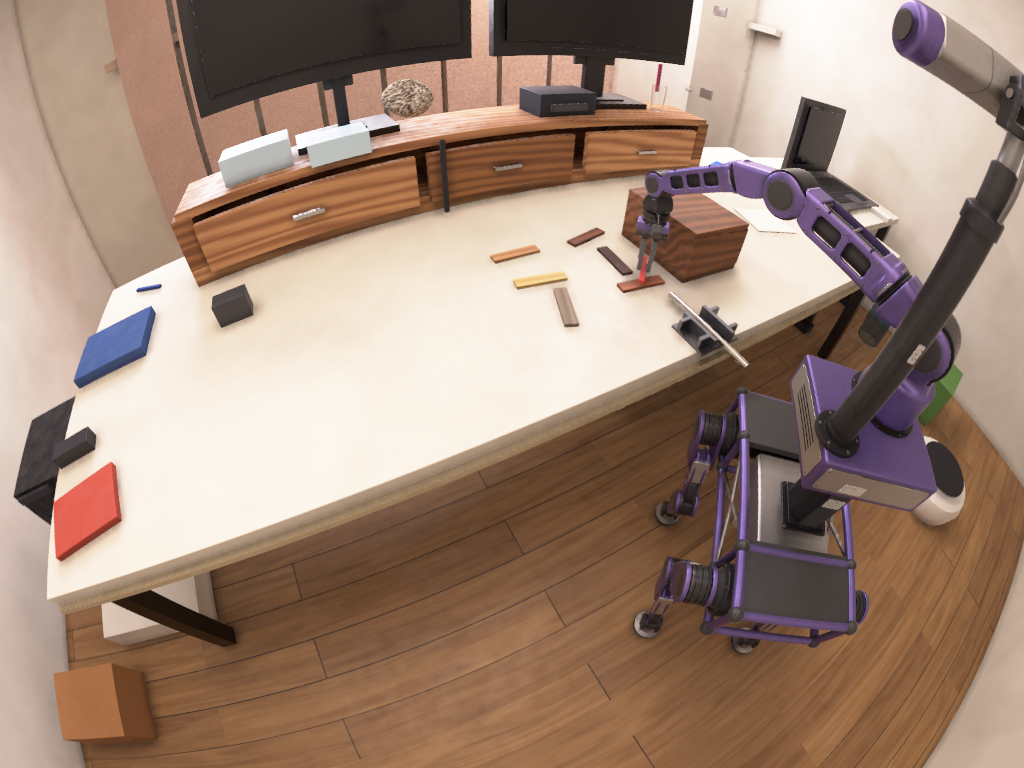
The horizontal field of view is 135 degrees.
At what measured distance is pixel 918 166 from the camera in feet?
5.203

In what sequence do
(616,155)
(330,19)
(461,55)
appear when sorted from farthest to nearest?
(616,155)
(461,55)
(330,19)

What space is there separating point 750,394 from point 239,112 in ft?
9.952

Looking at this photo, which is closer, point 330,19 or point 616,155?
point 330,19

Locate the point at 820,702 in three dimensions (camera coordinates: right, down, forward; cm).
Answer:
(104.9, 108.3, 92.6)

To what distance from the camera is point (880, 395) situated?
440mm

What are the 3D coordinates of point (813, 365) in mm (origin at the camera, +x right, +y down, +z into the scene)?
(536, -33, 645)

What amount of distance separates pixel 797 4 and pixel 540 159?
2.652 m

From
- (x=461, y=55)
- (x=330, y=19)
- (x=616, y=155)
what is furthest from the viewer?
(x=616, y=155)

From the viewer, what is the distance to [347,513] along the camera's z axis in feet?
2.332

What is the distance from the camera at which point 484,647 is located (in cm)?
114.9

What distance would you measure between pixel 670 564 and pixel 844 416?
0.671m

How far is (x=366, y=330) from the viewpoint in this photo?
96.3 cm

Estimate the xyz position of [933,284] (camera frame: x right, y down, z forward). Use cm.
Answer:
(48.9, -11.5, 32.5)

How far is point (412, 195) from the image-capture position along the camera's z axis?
126.0 centimetres

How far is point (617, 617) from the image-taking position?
1210 mm

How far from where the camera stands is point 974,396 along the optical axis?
1666 millimetres

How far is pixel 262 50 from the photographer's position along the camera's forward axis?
843 millimetres

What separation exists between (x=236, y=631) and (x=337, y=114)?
1.757 metres

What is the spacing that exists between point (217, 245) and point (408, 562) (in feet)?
3.828

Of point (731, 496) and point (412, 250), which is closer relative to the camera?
point (731, 496)

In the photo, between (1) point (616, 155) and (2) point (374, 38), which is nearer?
(2) point (374, 38)

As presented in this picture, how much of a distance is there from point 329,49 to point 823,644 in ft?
8.298
